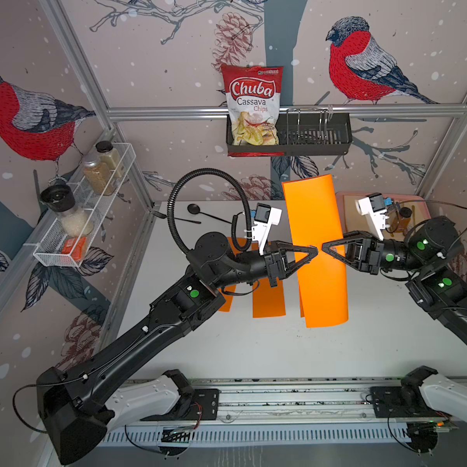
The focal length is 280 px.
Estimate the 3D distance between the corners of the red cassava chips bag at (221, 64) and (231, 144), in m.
0.231
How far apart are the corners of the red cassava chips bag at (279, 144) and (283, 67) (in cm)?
21.9
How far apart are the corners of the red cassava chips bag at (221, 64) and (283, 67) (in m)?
0.185
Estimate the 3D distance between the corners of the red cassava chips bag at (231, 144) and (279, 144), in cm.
15.1
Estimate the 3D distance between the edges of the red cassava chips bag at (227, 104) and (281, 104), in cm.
16.5
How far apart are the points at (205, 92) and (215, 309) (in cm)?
73.0
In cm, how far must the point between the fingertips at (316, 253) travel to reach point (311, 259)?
1.6
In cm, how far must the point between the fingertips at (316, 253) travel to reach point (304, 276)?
5.4
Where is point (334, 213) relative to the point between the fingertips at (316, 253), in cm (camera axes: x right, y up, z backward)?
3.2, 7.6, 1.8
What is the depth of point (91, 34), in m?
0.784
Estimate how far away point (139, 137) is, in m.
1.031
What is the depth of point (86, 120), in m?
0.878
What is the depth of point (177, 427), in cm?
72.4
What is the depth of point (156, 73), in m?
0.892
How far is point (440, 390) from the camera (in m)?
0.596
